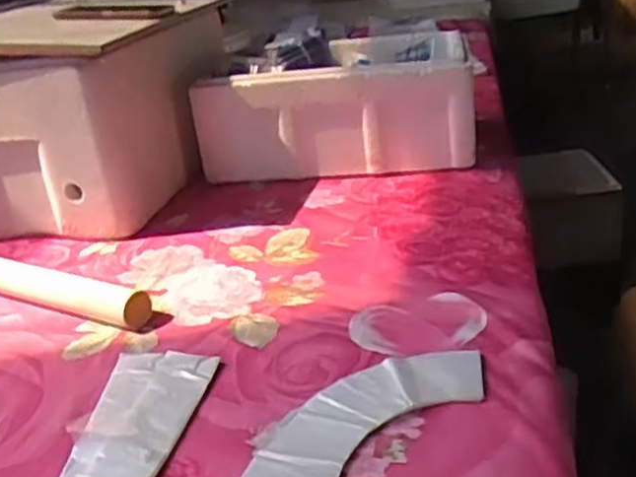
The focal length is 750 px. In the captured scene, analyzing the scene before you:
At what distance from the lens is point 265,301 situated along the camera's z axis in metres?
0.762

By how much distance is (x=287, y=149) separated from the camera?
3.400 feet

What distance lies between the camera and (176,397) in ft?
2.062

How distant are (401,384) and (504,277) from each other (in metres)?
0.207

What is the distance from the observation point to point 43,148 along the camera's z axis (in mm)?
893

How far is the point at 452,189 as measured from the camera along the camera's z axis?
96.3 centimetres

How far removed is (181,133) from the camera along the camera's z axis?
1.016 m

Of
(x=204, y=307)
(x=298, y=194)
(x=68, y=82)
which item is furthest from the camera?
(x=298, y=194)

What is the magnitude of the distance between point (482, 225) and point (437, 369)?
28.7cm

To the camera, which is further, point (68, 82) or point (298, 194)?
point (298, 194)

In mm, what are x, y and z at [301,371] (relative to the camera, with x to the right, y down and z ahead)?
(-14, 114, 647)

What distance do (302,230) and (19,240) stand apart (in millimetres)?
364

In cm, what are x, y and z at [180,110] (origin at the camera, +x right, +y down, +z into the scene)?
(-18.5, -17.2, 101.0)

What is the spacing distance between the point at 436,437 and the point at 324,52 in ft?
2.224

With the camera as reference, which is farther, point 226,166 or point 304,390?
point 226,166

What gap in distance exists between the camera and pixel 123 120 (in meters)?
0.904

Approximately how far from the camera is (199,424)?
60.5cm

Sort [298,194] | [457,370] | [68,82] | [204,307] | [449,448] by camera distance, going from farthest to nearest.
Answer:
[298,194], [68,82], [204,307], [457,370], [449,448]

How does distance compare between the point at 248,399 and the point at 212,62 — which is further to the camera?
the point at 212,62

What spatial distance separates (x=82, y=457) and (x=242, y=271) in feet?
0.987

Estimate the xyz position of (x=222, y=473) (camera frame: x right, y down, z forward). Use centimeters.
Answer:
(-6.9, 17.1, 54.8)

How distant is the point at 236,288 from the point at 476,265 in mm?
254

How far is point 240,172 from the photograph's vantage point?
104.4cm
